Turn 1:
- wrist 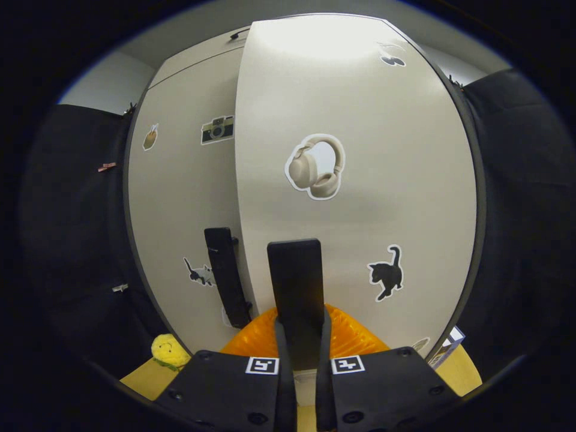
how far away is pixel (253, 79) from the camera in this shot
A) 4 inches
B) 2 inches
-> A)
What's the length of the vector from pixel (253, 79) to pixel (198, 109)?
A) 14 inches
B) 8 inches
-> B)
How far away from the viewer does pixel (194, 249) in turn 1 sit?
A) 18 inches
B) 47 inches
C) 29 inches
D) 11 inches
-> D)
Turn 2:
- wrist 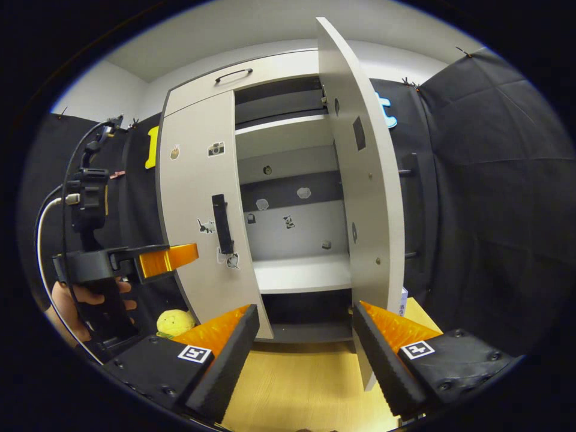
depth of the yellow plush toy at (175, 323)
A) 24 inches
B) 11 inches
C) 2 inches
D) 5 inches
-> A)
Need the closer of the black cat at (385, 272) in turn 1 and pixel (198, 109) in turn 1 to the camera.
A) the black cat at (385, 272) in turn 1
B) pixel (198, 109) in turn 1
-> A)
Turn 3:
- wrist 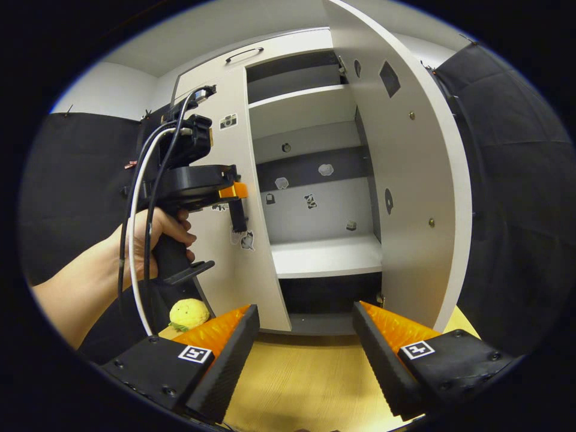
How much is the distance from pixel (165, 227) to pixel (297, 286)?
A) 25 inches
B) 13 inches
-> A)
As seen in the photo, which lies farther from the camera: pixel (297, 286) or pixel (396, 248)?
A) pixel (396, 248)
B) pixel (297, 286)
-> B)
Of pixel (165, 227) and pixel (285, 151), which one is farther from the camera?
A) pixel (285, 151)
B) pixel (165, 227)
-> A)
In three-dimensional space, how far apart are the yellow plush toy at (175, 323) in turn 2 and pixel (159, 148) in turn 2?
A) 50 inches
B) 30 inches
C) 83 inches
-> B)
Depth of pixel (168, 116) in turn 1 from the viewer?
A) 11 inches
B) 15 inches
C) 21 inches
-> A)
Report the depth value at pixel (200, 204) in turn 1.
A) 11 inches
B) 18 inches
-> A)
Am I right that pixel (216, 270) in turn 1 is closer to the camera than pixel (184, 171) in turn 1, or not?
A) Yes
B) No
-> A)
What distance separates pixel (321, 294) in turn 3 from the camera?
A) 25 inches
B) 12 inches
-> A)
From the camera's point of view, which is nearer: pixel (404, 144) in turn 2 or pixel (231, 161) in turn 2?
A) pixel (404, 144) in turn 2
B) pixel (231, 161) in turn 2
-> B)
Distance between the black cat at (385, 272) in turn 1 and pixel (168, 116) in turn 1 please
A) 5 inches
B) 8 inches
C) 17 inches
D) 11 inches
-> C)
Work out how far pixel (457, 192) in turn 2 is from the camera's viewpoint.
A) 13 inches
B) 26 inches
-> B)
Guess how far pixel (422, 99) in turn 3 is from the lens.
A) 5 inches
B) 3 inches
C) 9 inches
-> B)
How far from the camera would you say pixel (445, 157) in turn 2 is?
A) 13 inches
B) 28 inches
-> B)
